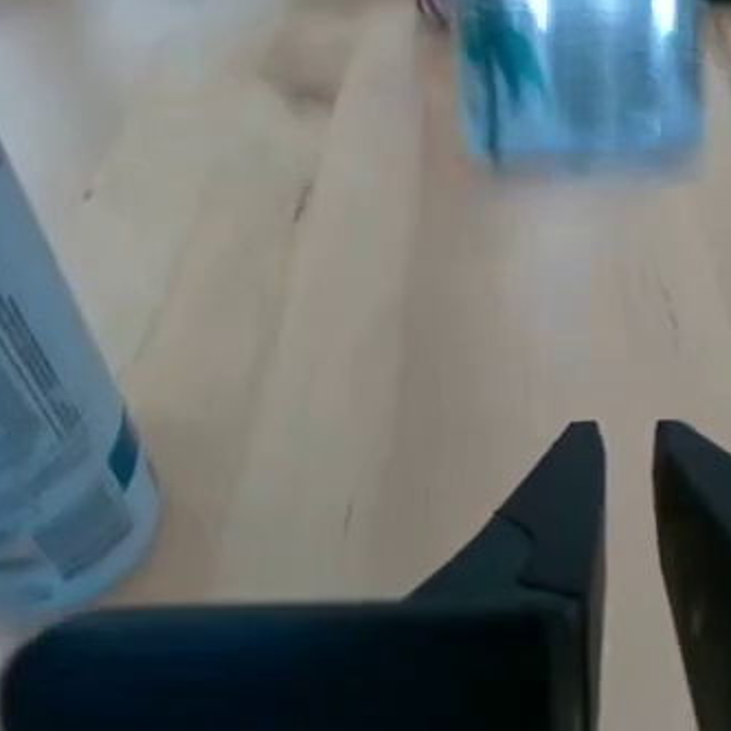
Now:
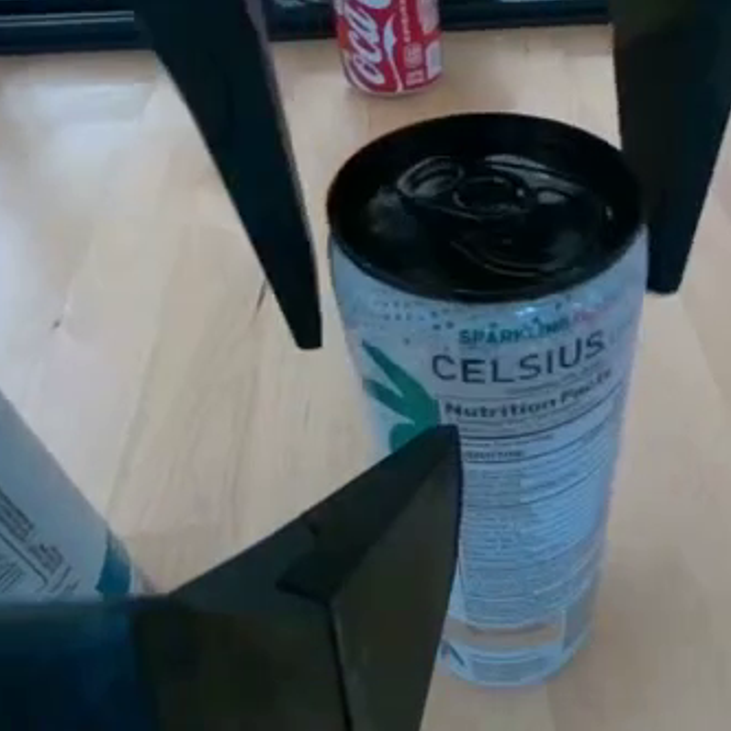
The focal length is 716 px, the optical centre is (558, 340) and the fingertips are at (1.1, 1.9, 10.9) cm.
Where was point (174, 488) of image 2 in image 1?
[190, 374]
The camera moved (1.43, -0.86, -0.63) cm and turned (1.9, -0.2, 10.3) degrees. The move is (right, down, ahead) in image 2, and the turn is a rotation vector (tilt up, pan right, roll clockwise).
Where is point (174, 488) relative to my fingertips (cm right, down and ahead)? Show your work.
In image 1: (190, 374)
Lens distortion: small
With the camera's turn undone = (190, 374) rotated by (-1.9, 0.2, -10.3) degrees = (206, 463)
Parallax in x = 206 - 174 = 32 px
Pixels from centre = 206 - 558 = -352 px
Depth = (focal length * move right - pixels from centre * move ahead) / parallax = (716 * 1.43 - (-352) * (-0.63)) / 32 = (1023.88 - 221.76) / 32 = 802.12 / 32 = 25.1 cm
Right of the camera ≈ -13.6 cm
Down from the camera ≈ 5.2 cm
Offset = (right, down, depth) - fingertips = (-13.6, 5.2, 25.1) - (1.1, 1.9, 10.9) = (-14.7, 3.3, 14.2) cm
Would closing now pinch that exact spot? no
